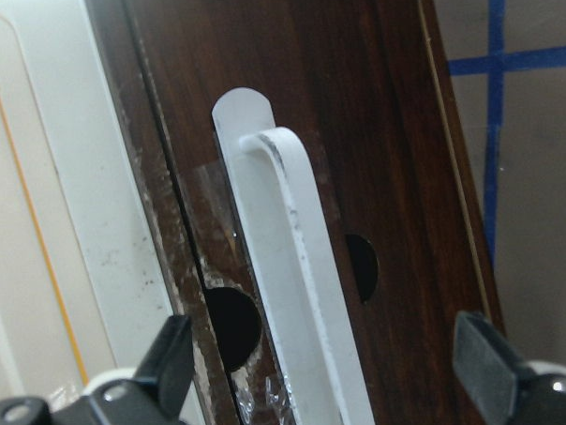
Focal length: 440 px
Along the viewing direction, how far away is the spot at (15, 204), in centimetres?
About 16.4 cm
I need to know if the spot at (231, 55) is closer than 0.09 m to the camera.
Nope
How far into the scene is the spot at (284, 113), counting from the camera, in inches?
About 8.4 in
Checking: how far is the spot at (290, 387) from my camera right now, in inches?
About 7.9 in
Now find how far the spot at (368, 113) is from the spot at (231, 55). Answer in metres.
About 0.085 m
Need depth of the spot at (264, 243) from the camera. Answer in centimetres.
About 19.6 cm
